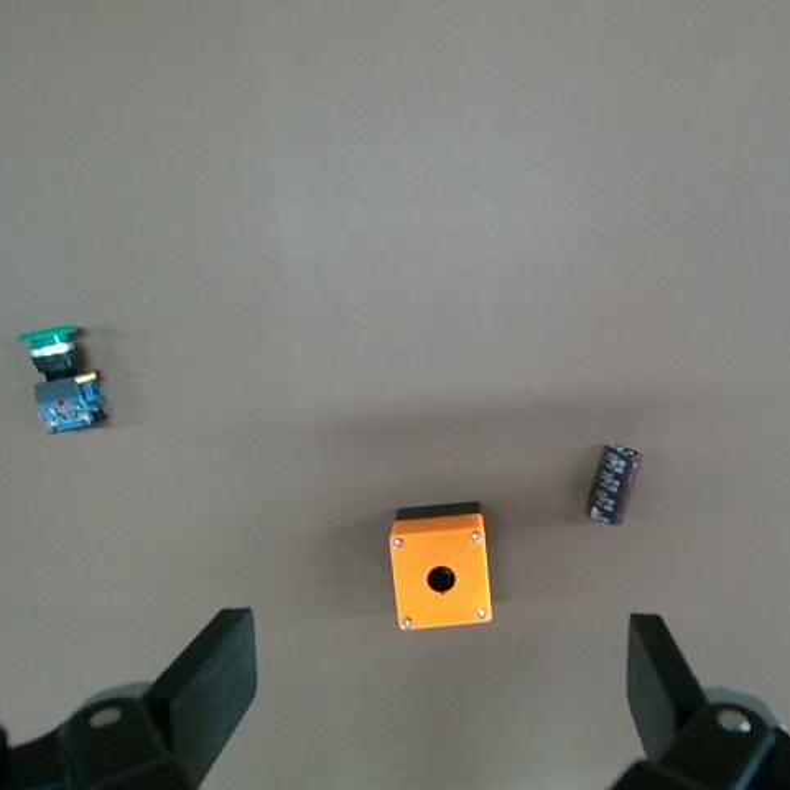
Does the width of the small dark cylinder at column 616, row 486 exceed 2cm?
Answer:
yes
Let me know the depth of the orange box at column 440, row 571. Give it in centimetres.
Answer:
49.8cm
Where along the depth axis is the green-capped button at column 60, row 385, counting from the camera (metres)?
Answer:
0.479m
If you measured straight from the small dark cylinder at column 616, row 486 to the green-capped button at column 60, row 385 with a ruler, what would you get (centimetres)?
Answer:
43.9cm
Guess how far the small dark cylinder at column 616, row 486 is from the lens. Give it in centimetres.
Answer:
52.0cm
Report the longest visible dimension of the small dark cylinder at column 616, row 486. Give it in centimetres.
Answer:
6.6cm
